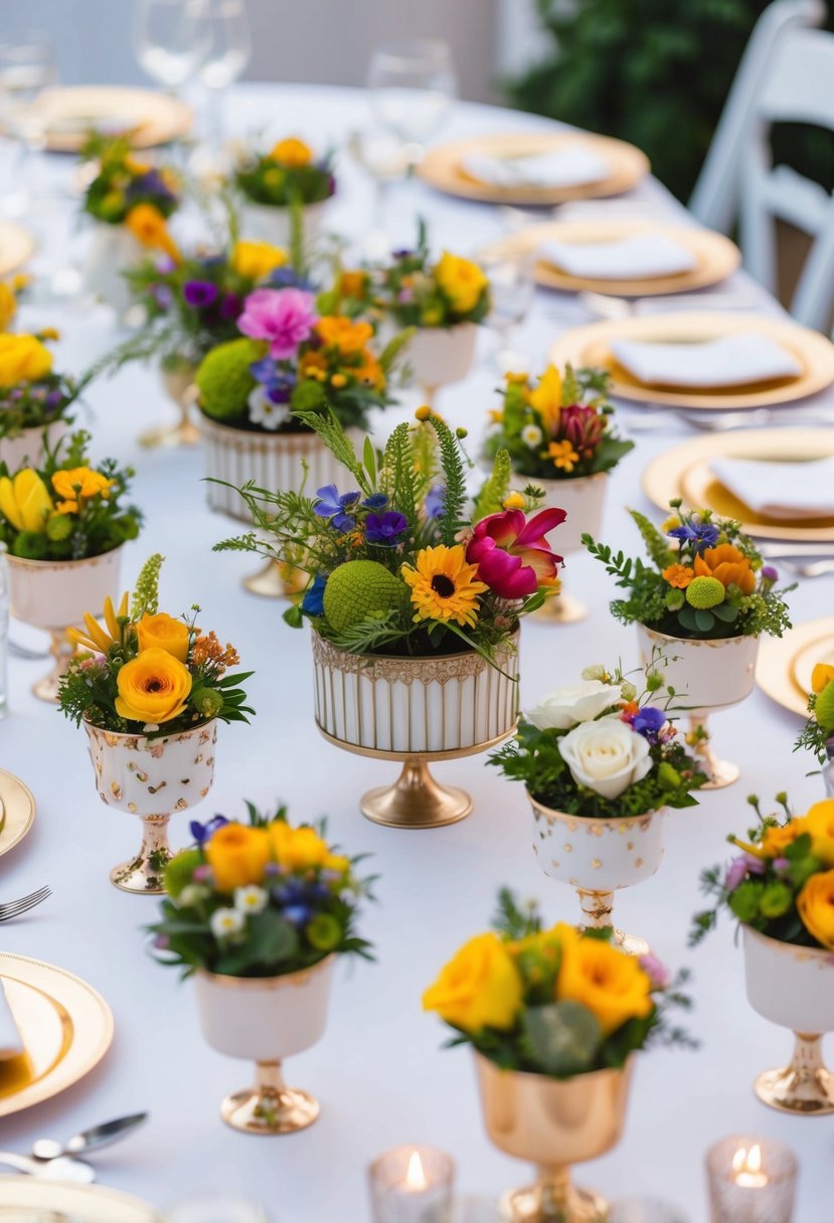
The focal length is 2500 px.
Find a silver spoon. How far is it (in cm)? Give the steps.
Location: (89, 1139)
Edges: (33, 1155), (147, 1118)
Apparent span = sqrt((147 - 33)**2 + (1155 - 1118)**2) = 120 px
Real span ~ 7.8 cm
Distance from the camera = focal length * real span / apparent span = 2500 * 7.8 / 120 = 162.5 cm
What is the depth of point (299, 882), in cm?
156.7
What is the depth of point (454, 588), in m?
1.866
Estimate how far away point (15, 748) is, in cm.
211.2
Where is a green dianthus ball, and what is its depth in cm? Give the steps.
Location: (359, 593)
Edges: (324, 609), (396, 577)
Apparent span = sqrt((396 - 324)**2 + (609 - 577)**2) = 79 px
Real span ~ 6.0 cm
Distance from the camera = focal length * real span / apparent span = 2500 * 6.0 / 79 = 189.9 cm
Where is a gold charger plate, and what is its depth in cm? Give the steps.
Location: (577, 232)
Edges: (492, 247), (738, 261)
Apparent span = sqrt((738 - 492)**2 + (261 - 247)**2) = 246 px
Real span ~ 33.2 cm
Distance from the camera = focal length * real span / apparent span = 2500 * 33.2 / 246 = 337.4 cm
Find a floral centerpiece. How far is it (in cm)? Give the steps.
Location: (408, 601)
Edges: (397, 425), (438, 819)
Apparent span = sqrt((438 - 397)**2 + (819 - 425)**2) = 396 px
Real span ~ 30.2 cm
Distance from the camera = focal length * real span / apparent span = 2500 * 30.2 / 396 = 190.7 cm
